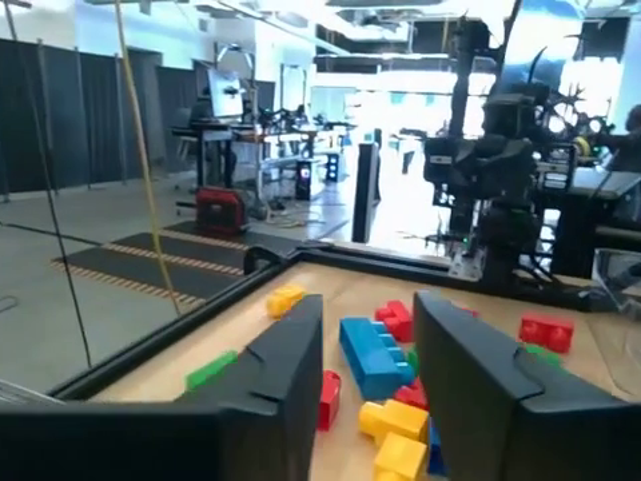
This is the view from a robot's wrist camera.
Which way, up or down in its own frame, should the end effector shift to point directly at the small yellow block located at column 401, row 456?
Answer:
It's down.
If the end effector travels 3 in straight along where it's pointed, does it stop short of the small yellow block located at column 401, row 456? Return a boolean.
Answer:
True
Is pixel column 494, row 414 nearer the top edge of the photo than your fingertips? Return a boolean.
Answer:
False.
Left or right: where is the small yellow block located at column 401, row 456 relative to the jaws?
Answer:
The small yellow block located at column 401, row 456? right.
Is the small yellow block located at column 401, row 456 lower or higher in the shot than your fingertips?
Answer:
In the shot, the small yellow block located at column 401, row 456 appears lower than the fingertips.
